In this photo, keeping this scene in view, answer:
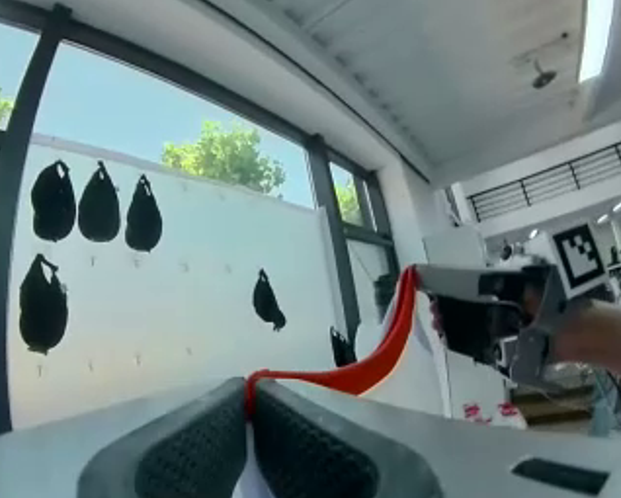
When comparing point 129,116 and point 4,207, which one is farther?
point 129,116

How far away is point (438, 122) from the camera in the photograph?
8.777 ft

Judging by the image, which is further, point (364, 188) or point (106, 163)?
point (364, 188)

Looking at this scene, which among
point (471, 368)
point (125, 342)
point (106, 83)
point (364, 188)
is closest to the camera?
point (125, 342)

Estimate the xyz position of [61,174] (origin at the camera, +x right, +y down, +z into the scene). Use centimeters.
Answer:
(-75.8, -23.2, 68.6)

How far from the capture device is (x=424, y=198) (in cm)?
317.6

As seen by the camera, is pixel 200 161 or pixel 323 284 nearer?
pixel 200 161

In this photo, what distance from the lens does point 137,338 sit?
809mm

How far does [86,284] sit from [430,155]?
356.7cm

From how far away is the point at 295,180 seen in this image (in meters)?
1.829

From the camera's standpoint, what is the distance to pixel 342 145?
2.269m

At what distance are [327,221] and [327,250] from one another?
0.191 m

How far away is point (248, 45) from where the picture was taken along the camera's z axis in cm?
117.6

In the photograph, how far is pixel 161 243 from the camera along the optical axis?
3.131 ft

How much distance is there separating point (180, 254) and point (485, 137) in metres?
3.468

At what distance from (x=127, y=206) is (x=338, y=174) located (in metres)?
1.802

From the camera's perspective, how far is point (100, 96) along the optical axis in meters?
0.862

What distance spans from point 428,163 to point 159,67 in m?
3.174

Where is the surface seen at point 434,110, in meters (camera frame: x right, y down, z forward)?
(1.145, -1.212, 2.485)

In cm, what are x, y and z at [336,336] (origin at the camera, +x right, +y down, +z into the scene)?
(16.3, 51.5, 172.7)

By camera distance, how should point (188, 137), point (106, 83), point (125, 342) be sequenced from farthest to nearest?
point (188, 137) > point (106, 83) > point (125, 342)

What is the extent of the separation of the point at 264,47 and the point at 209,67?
0.950 ft

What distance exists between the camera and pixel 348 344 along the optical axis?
1.748 m
